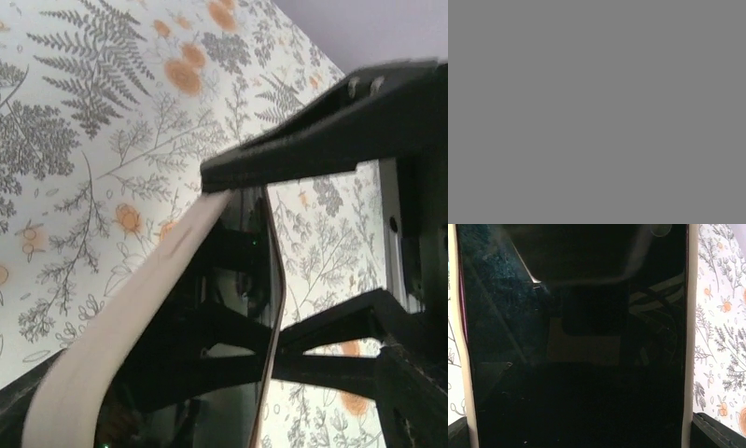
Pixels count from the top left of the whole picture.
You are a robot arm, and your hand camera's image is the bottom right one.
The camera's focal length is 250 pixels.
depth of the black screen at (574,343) roughly 7.6 cm
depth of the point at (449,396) roughly 17.4 cm
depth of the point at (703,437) roughly 7.3 cm
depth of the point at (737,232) roughly 41.4 cm
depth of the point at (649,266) roughly 7.6 cm
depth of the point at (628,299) roughly 7.6 cm
